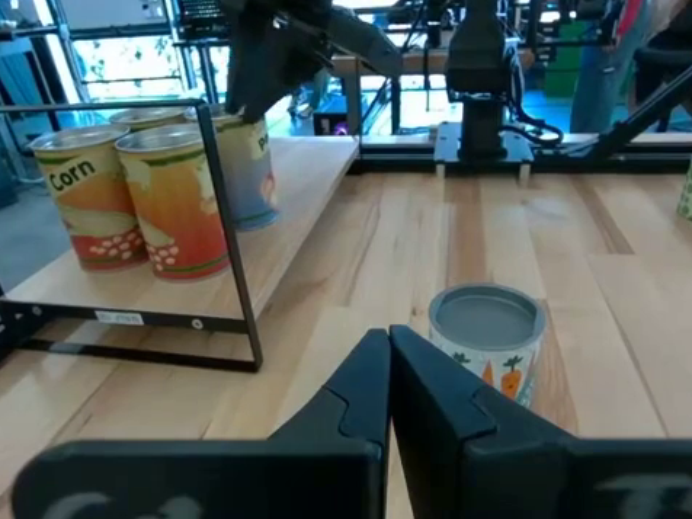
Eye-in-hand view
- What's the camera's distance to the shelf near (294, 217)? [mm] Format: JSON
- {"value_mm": 438}
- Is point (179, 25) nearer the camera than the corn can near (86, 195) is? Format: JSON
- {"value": false}
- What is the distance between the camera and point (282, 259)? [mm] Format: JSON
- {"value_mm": 374}
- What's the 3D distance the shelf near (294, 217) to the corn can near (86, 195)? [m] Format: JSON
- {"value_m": 0.173}
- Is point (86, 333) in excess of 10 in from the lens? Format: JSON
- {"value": true}
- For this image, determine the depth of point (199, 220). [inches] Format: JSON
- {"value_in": 12.9}
